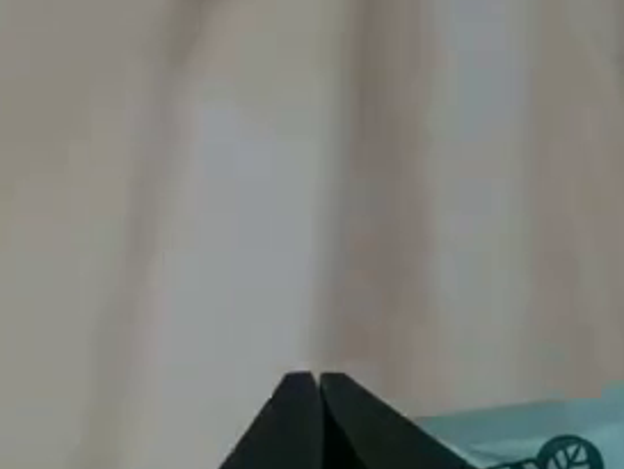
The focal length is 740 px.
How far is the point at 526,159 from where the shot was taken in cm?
18.0

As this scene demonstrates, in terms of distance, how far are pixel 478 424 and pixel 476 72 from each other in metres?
0.086

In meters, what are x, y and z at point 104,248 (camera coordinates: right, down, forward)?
(-0.050, 0.003, 0.174)

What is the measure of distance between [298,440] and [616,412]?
10.1 cm

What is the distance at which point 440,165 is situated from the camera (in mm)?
180

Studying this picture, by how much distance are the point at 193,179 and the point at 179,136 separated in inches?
0.51

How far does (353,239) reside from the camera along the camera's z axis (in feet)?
0.570

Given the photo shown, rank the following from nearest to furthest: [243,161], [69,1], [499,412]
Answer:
[499,412], [243,161], [69,1]

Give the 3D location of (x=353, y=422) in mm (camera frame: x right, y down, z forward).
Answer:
(5, 22, 87)

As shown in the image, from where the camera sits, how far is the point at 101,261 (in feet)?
0.566

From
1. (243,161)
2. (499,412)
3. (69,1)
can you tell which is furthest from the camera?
(69,1)

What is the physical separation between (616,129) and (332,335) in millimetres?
84

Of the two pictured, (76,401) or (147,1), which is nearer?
(76,401)

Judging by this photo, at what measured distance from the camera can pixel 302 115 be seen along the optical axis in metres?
0.186

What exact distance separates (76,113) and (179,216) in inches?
1.63

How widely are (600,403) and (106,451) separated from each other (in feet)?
0.345

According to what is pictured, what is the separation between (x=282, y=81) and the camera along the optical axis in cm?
19.0

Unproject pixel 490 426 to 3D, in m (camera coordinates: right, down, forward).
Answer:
(0.037, 0.040, 0.157)

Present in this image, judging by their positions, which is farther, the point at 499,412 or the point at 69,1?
the point at 69,1

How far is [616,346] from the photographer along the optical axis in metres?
0.163

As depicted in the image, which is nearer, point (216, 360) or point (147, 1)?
point (216, 360)

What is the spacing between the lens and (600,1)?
0.197m

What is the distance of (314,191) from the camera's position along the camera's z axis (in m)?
0.178
